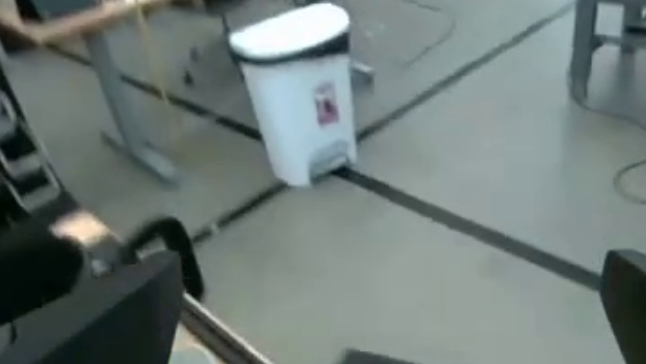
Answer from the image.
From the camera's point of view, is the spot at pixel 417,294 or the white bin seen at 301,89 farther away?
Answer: I'd go with the white bin seen at 301,89.
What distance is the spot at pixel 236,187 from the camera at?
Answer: Estimated at 241 cm.
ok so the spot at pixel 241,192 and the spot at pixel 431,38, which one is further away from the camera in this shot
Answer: I think the spot at pixel 431,38.
